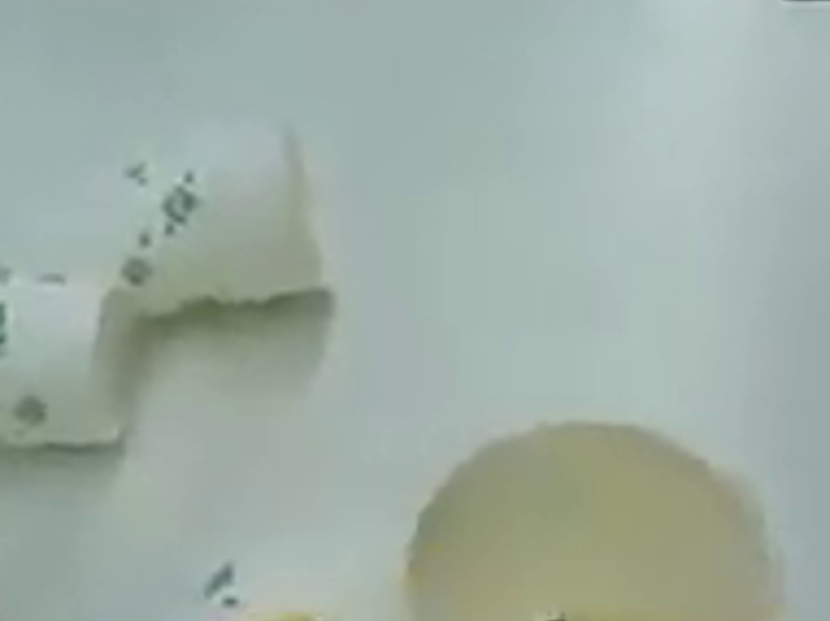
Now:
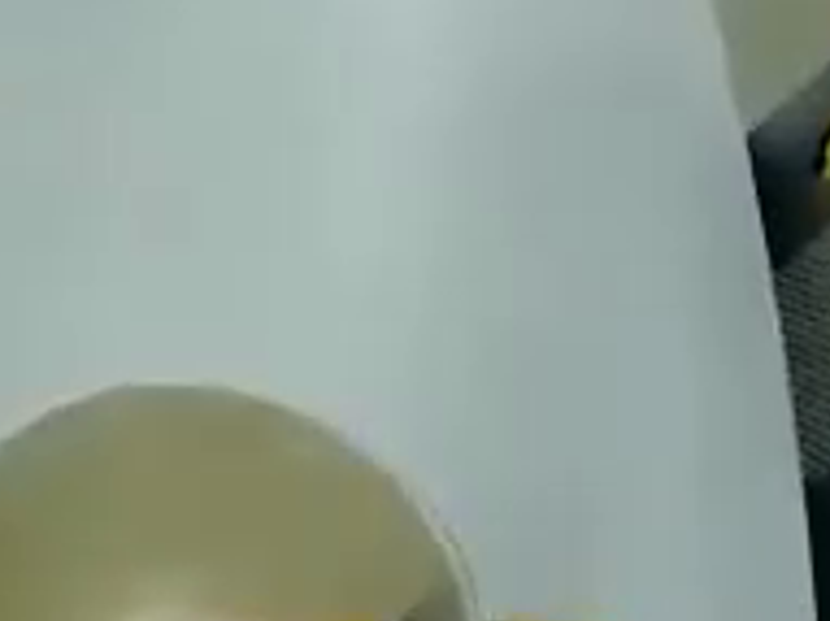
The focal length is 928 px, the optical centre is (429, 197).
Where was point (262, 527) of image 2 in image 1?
[694, 552]
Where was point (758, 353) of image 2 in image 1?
out of view
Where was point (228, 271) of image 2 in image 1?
[600, 401]
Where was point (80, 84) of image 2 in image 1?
[461, 249]
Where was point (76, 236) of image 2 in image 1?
[471, 372]
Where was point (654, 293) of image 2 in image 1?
out of view
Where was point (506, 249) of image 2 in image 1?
[820, 382]
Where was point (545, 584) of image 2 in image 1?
out of view
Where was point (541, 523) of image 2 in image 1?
out of view
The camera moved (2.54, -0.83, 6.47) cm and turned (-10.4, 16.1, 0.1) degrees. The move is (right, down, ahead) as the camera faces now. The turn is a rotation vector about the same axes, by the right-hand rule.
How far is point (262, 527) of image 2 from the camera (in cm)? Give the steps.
Match in image 1: (694, 552)
Lens distortion: too large to triangulate
Depth ≈ 12.2 cm
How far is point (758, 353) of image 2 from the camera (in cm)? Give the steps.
Match in image 1: out of view, so can't triangulate
Depth ≈ 25.6 cm
